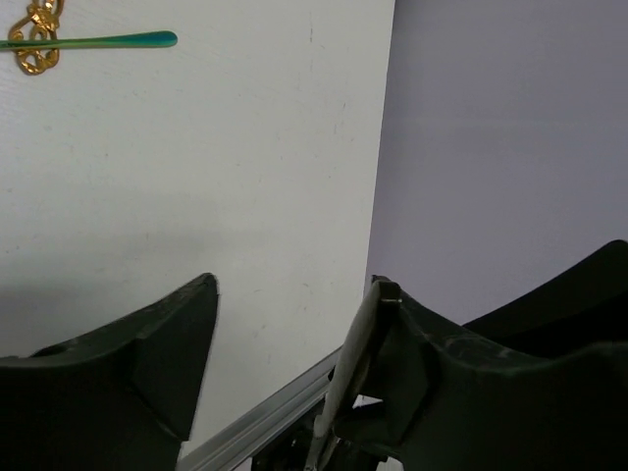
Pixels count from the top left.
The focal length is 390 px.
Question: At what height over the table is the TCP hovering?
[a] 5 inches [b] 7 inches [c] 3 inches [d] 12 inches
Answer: [b]

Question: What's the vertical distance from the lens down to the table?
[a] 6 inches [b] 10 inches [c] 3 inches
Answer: [b]

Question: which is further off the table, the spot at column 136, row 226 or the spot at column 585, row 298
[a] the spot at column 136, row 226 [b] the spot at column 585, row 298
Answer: [b]

